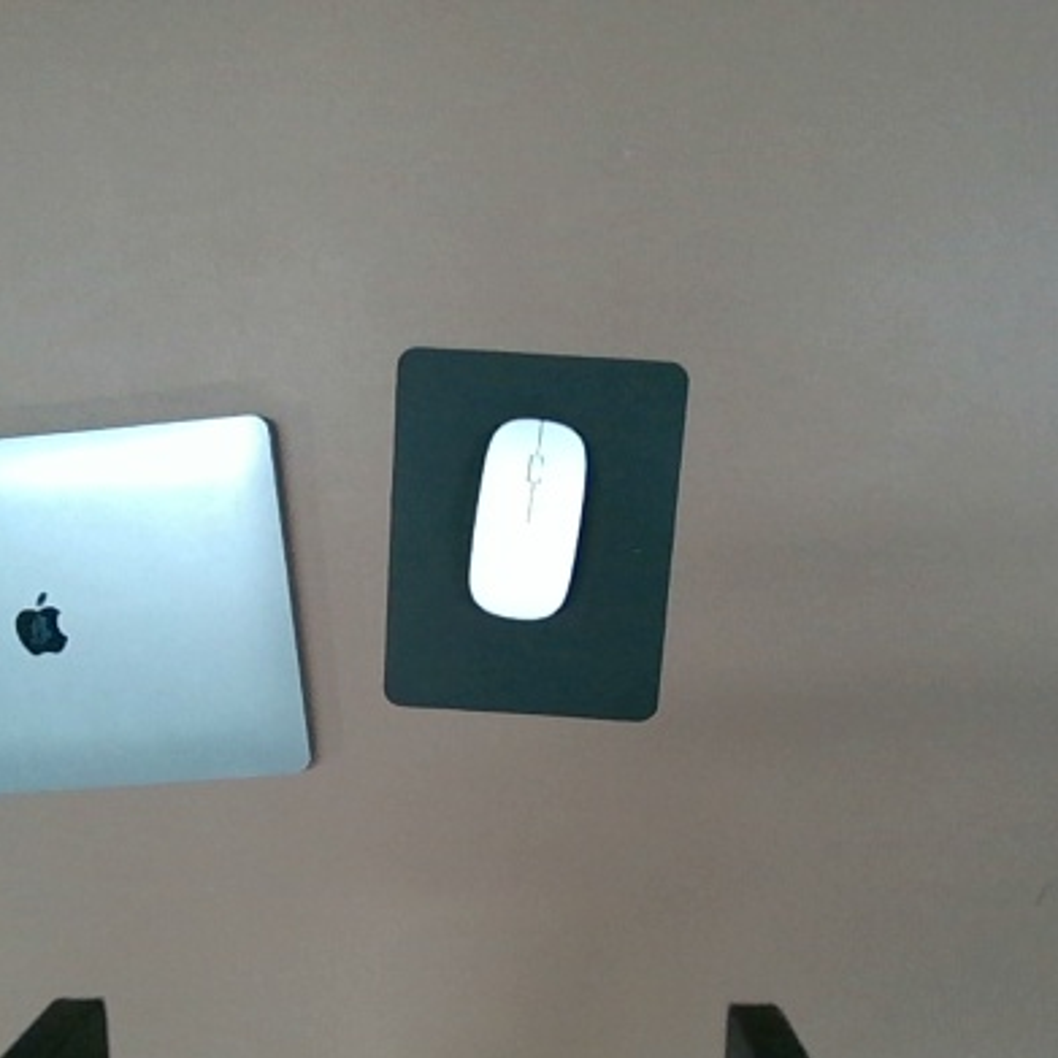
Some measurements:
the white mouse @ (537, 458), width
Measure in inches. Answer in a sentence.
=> Edge to edge, the white mouse @ (537, 458) spans 2.3 inches.
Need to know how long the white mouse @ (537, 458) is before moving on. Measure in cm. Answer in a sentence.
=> Lengthwise, the white mouse @ (537, 458) comes in at around 11.2 centimetres.
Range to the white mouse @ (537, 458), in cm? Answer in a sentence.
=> The camera sees the white mouse @ (537, 458) at a depth of 58.0 centimetres.
